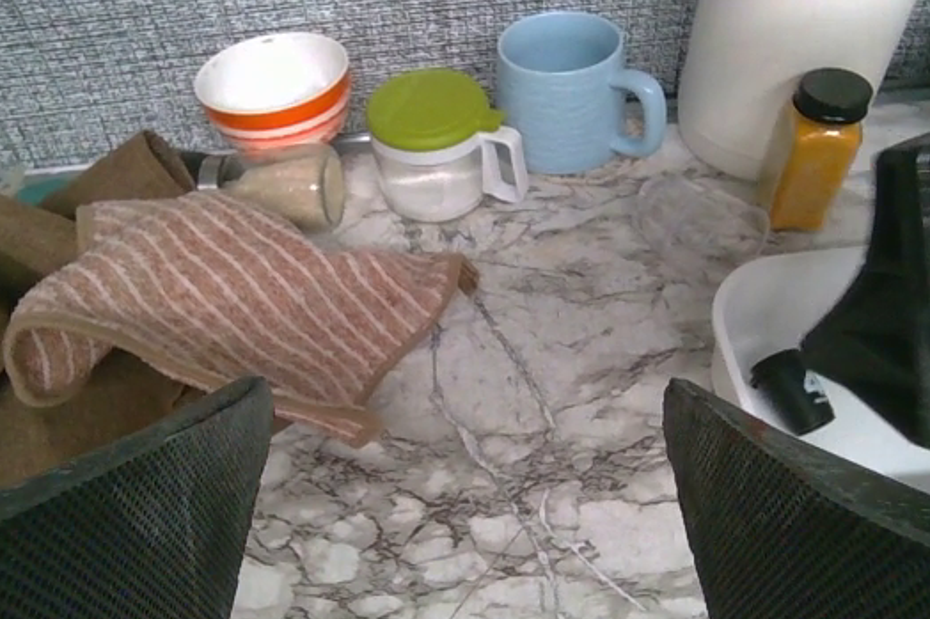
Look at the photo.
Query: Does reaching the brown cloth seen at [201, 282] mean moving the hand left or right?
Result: Pretty sure it's left.
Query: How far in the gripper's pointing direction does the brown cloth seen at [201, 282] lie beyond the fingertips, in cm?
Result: 15.6 cm in the pointing direction.
